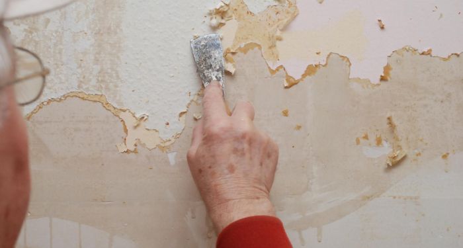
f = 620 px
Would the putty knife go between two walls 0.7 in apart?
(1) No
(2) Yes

1

